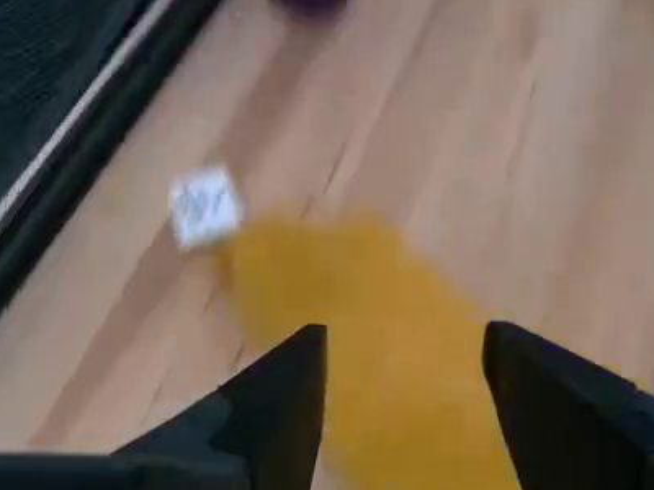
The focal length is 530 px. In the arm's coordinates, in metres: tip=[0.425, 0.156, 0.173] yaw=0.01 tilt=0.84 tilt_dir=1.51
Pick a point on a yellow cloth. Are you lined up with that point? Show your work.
Yellow cloth: at (393, 366)
Spot straight below the gripper: (360, 458)
Offset right in the picture ≈ 0.016 m
Offset up in the picture ≈ 0.045 m
Picture right, in the arm's axes = (cos(yaw), sin(yaw)) = (cos(0.01), sin(0.01)) = (1.000, 0.010)
Picture up, in the arm's axes = (-sin(yaw), cos(yaw)) = (-0.010, 1.000)
Move = offset right × picture right + offset up × picture up = 0.016 × (1.000, 0.010) + 0.045 × (-0.010, 1.000) = (0.016, 0.045) m
Goal = tip + move = (0.425, 0.156) + (0.016, 0.045) = (0.441, 0.201) m
Length of the move = √(0.016² + 0.045²) = 0.048 m
Lined up (within 0.02 m)? 0.048 ≥ 0.02, so no
